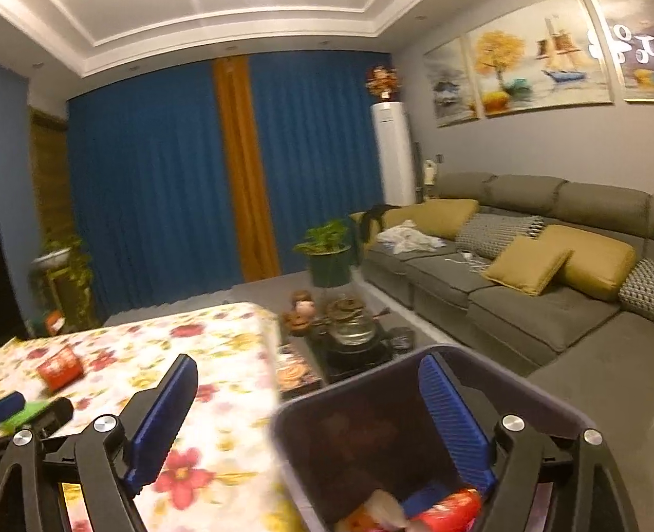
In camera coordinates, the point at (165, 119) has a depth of 8.5 feet.
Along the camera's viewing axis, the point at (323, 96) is 9.8 feet out.
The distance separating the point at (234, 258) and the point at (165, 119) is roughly 5.2 feet.
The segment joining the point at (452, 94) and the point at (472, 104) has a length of 0.9 feet.
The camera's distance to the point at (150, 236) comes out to 9.0 feet.
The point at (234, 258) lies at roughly 10.0 feet from the camera.
